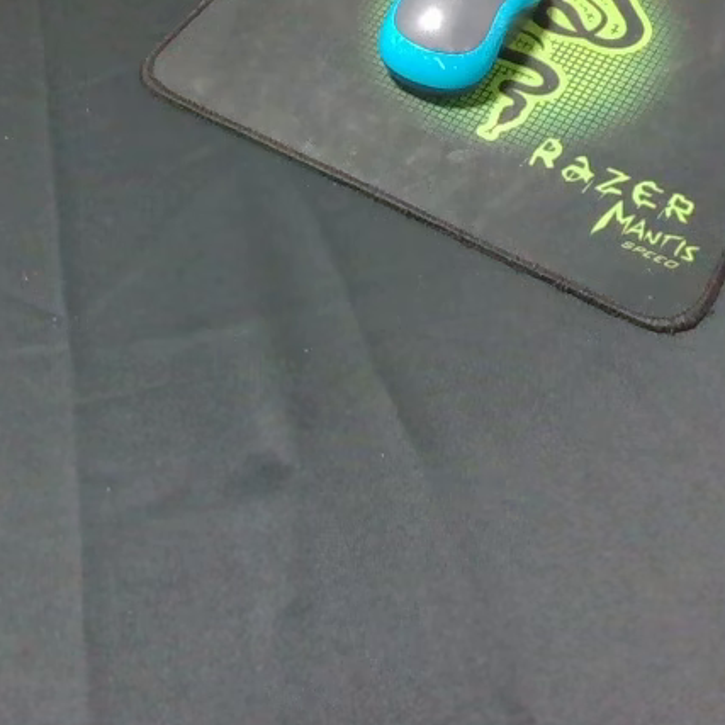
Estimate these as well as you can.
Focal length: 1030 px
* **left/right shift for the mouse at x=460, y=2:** 6 cm right
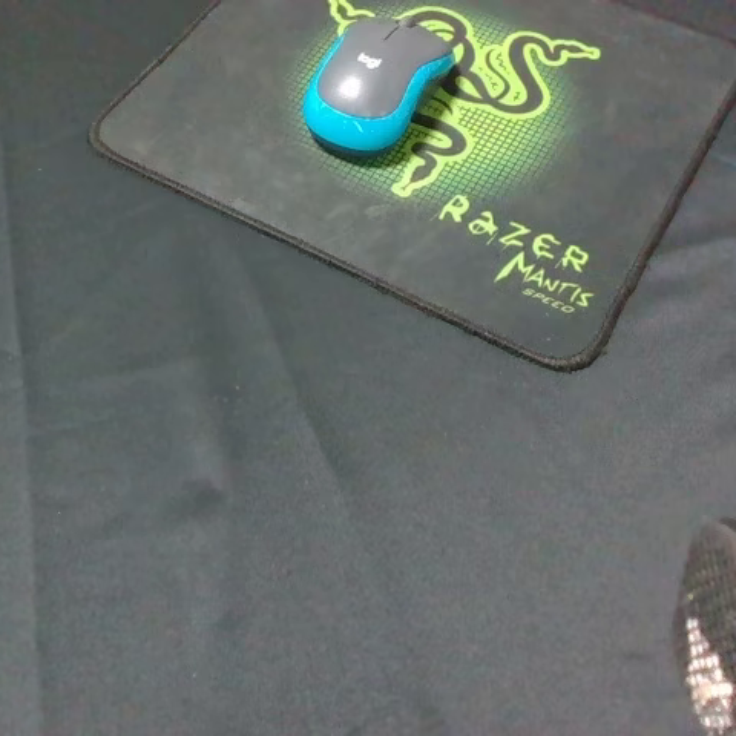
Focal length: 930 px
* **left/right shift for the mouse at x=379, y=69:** 6 cm right
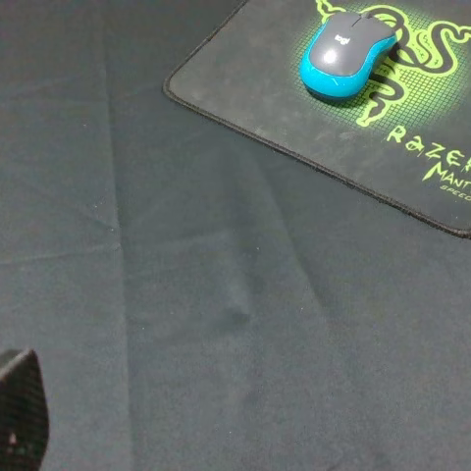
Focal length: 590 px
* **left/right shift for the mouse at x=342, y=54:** 5 cm right
